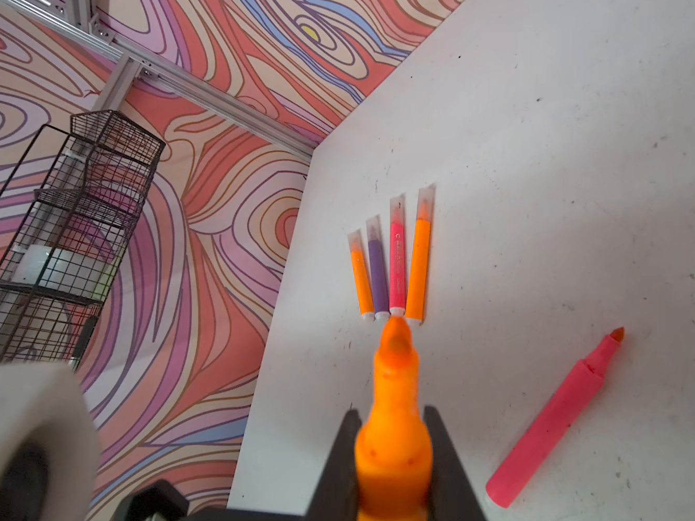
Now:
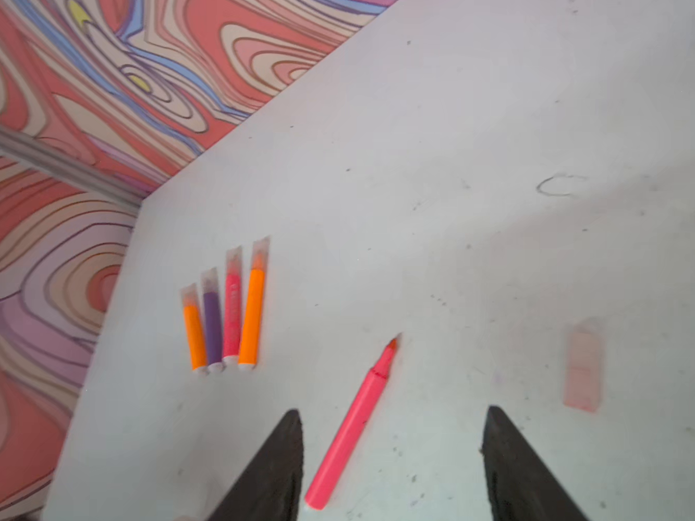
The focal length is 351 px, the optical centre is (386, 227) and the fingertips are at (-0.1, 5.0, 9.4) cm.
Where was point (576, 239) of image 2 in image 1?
out of view
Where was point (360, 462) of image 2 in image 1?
[559, 471]
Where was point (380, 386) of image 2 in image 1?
[594, 384]
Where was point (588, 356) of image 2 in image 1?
out of view
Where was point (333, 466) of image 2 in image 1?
[524, 465]
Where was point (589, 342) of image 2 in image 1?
out of view
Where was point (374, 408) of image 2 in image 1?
[584, 410]
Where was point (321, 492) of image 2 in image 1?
[508, 489]
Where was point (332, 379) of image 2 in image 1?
[514, 354]
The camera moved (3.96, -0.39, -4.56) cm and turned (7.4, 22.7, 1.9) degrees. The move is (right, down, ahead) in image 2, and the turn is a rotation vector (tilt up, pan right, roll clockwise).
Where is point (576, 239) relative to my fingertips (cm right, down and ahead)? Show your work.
Match in image 1: out of view, so can't triangulate
Estimated depth: about 21.8 cm
Right of the camera = (x - centre x) * depth / focal length = (576 - 386) * 21.8 / 351 = 11.8 cm
Down from the camera = (y - centre y) * depth / focal length = (239 - 227) * 21.8 / 351 = 0.7 cm
From the fingertips = (right, down, depth) - fingertips = (11.8, 0.7, 21.8) - (-0.1, 5.0, 9.4) = (11.9, -4.3, 12.4) cm
Between the fingers? no
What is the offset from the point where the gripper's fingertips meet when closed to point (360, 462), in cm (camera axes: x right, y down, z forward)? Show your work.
Match in image 1: (559, 471)
Lens distortion: small
Without the rotation = (559, 471) rotated by (-7.4, -22.7, -1.9) degrees = (424, 508)
Shift in x = 424 - 360 = 64 px
Pixels from centre = 424 - 386 = 38 px
Depth = (focal length * move right - pixels from centre * move ahead) / shift = (351 * 3.96 - 38 * (-4.56)) / 64 = (1389.96 - (-173.28)) / 64 = 1563.24 / 64 = 24.4 cm
Right of the camera: about -1.8 cm
Down from the camera: about 15.4 cm
From the fingertips = (right, down, depth) - fingertips = (-1.8, 15.4, 24.4) - (-0.1, 5.0, 9.4) = (-1.7, 10.4, 15.0) cm
Between the fingers? no
